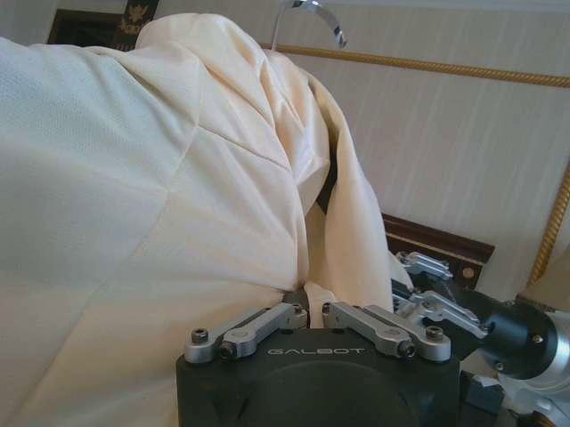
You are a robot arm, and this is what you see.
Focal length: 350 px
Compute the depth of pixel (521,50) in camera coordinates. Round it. Its depth is about 159cm.
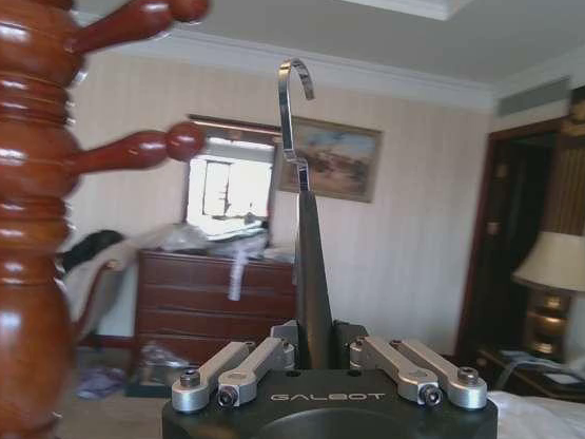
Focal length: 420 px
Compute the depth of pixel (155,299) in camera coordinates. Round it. Its depth is about 288cm.
